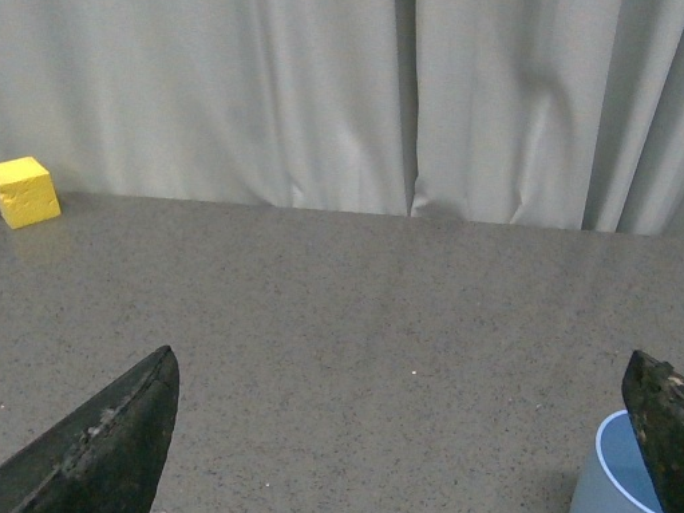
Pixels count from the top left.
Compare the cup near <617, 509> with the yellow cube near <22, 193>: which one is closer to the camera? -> the cup
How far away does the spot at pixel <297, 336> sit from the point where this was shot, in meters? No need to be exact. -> 0.50 meters
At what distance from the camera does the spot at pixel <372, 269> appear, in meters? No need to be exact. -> 0.61 meters
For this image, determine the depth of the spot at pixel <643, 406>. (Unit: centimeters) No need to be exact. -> 9 centimeters
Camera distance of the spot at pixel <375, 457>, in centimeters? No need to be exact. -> 39 centimeters
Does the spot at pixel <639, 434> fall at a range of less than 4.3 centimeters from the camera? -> no
